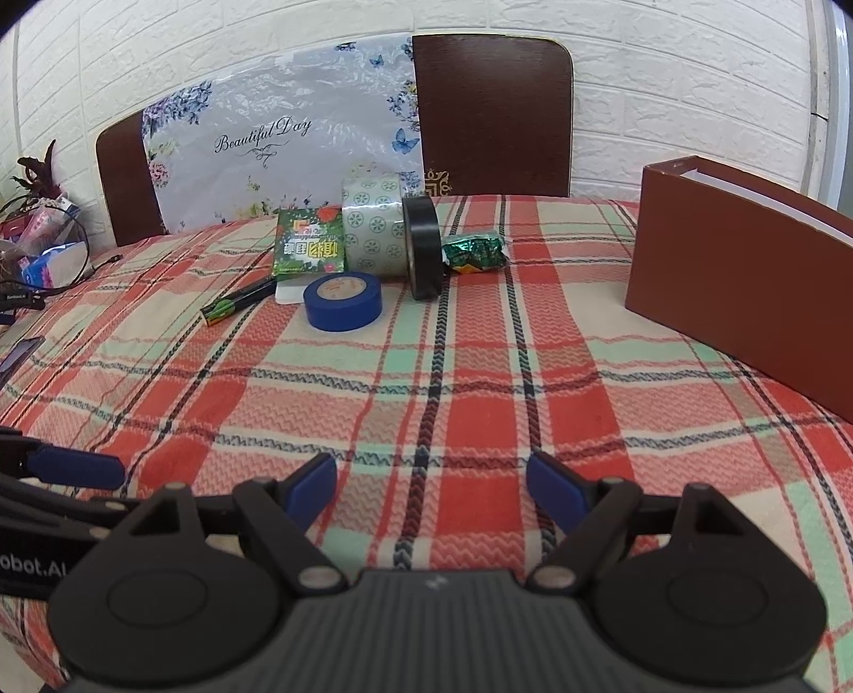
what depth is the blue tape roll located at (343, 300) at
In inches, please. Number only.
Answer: 10.1
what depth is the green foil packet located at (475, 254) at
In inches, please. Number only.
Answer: 11.9
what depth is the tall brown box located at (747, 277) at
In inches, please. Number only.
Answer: 7.0
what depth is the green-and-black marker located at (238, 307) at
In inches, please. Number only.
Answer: 11.2
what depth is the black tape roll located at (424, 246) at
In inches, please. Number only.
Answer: 9.7
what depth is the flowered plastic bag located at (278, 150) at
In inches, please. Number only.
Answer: 18.9
